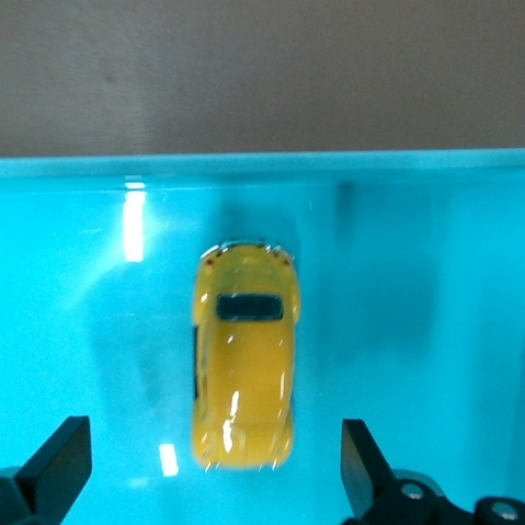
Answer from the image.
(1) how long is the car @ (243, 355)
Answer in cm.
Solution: 8.9
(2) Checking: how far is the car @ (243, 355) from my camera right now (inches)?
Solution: 6.1
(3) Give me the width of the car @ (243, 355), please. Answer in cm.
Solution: 3.9
